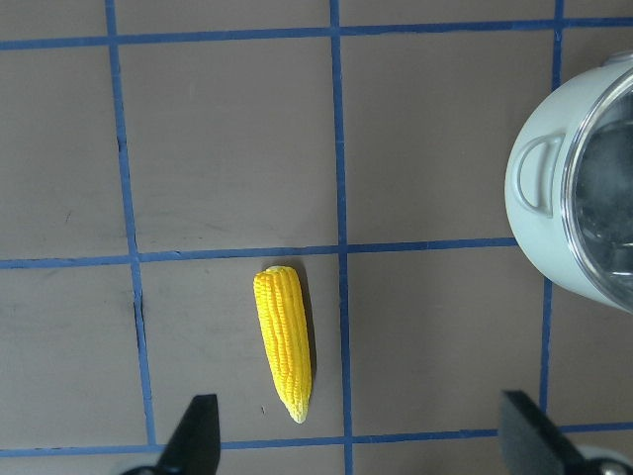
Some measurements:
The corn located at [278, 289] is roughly 4.6 cm across.
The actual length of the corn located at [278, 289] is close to 17.9 cm.
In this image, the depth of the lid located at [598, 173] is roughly 47.7 cm.
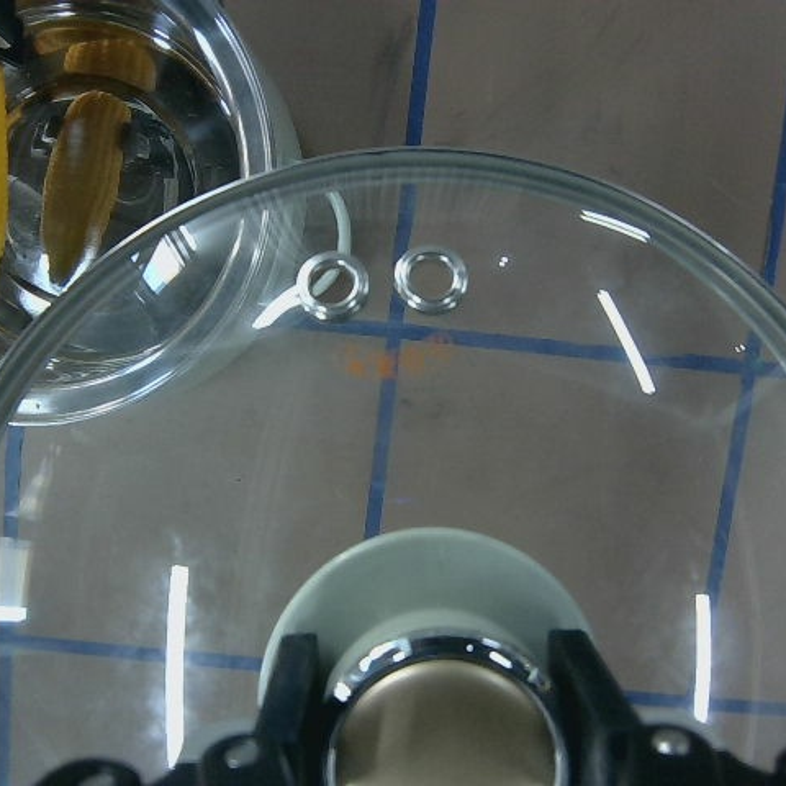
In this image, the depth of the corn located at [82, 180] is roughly 42.5 cm.
